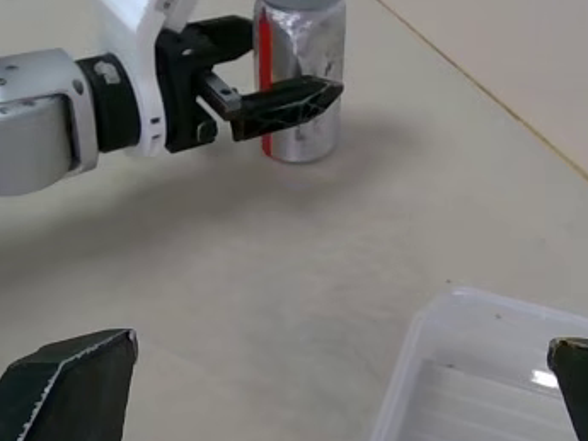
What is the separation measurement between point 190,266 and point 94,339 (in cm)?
26.3

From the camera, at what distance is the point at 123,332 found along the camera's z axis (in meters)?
0.093

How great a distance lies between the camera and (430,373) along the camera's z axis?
0.295 meters

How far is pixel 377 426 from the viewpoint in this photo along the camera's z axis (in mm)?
267

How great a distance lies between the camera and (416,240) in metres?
0.365

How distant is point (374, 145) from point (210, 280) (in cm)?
15.1

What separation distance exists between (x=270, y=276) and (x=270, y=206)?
0.056m

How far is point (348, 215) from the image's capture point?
382 millimetres

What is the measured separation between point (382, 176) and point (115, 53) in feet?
0.541

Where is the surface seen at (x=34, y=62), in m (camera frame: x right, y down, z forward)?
(-0.122, -0.074, 0.328)

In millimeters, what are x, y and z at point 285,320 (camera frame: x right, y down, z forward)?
(-4, 48, 320)

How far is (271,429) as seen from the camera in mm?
273

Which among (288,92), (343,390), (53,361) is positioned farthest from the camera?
(288,92)

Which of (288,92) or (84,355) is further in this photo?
(288,92)

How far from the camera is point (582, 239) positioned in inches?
14.40

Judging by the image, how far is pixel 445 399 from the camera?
0.284 metres

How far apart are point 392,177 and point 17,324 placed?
0.223 m

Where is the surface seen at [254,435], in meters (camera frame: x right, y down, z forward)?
(-0.016, 0.088, 0.272)

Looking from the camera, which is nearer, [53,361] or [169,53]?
[53,361]

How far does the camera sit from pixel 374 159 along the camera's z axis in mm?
422

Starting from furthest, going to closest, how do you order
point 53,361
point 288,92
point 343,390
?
point 288,92 → point 343,390 → point 53,361

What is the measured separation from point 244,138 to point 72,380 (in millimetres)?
289
